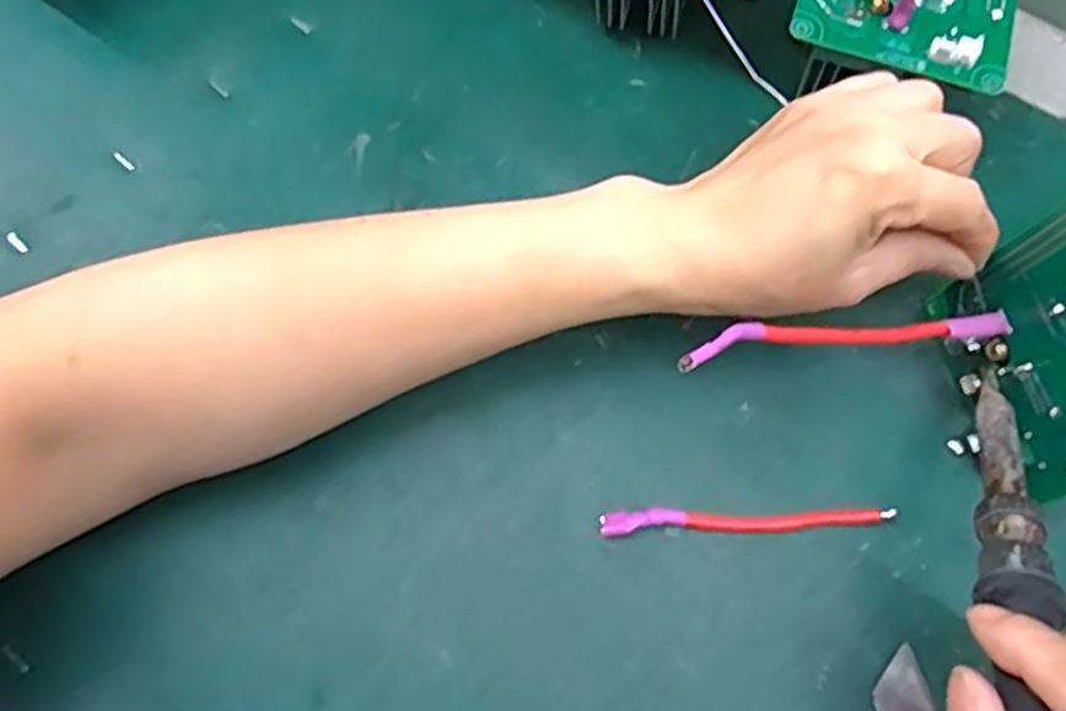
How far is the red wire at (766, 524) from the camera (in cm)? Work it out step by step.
Opposite edges: (598, 522), (896, 517)
Actual span: about 10.0 cm
Span in pixels = sqrt((896 - 598)^2 + (522 - 517)^2) = 298 px
Focal length: about 830 px
Depth = focal length * actual span / span in pixels = 830 * 10.0 / 298 = 27.9 cm
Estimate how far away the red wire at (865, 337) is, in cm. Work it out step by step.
Opposite edges: (685, 354), (1010, 322)
Actual span: about 10.0 cm
Span in pixels = sqrt((1010 - 685)^2 + (354 - 322)^2) = 327 px
Depth = focal length * actual span / span in pixels = 830 * 10.0 / 327 = 25.4 cm
